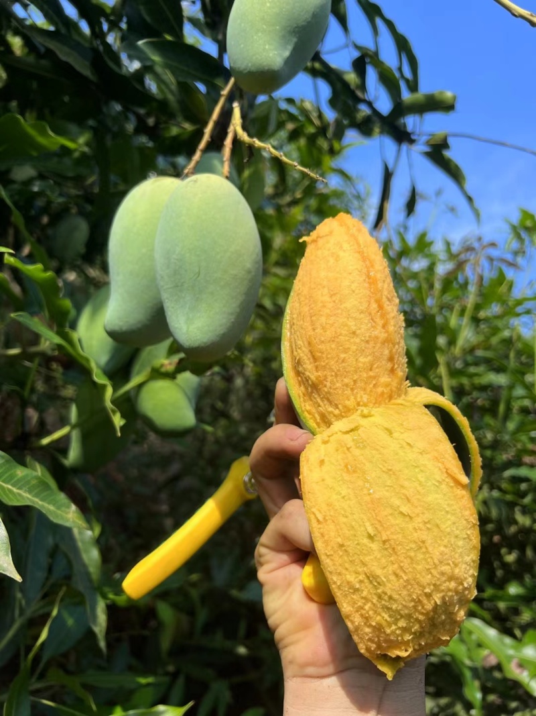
Tell me if the green mango near (208,266) would slide into a 4.1 centimetres opening without touching the sides. (yes/no)
=> No.
How much length does the peeled mango near (375,457) have (centimeters)? Reply in plain English.
=> Physically, the peeled mango near (375,457) is about 22.3 centimetres in length.
How long would the green mango near (208,266) be if I held it up to a ruler (centimeters)? Reply in plain English.
=> The physical length of the green mango near (208,266) comes to roughly 10.9 centimetres.
Would a 6 centimetres slot accommodate the peeled mango near (375,457) widthwise? (yes/no)
=> No.
